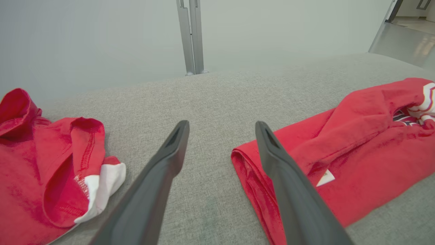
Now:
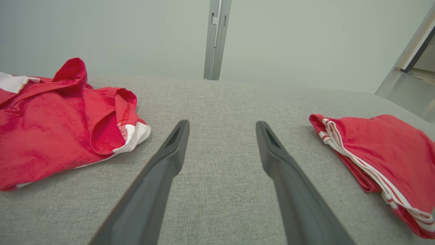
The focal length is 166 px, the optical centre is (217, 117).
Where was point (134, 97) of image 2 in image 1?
[99, 124]
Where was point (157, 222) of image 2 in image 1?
on the gripper
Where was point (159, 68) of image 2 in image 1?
[135, 71]
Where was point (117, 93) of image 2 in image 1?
[73, 126]
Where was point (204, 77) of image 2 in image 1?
[187, 71]
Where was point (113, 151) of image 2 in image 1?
[75, 221]
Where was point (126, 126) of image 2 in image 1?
[86, 180]
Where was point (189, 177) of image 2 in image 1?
[191, 227]
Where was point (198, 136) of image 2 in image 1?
[192, 160]
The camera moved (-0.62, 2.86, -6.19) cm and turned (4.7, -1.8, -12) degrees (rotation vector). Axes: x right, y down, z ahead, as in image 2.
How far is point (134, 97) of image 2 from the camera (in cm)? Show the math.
Match in image 1: (99, 124)
Lens distortion: small
Corrected for the turn = (99, 124) rotated by (-4.7, 1.8, 12) degrees = (106, 114)
Shift in x = 106 − 134 = -28 px
Pixels from centre = 106 − 217 = -111 px
Depth = (focal length × move right − pixels from centre × move ahead) ÷ shift = (166 × (-0.62) − (-111) × (-6.19)) ÷ (-28) = (-102.92 − 687.09) ÷ (-28) = -790.01 ÷ (-28) = 28.2 cm
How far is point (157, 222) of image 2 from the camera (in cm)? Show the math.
Match in image 1: it moves with the camera, so can't triangulate
Depth ≈ 6.4 cm
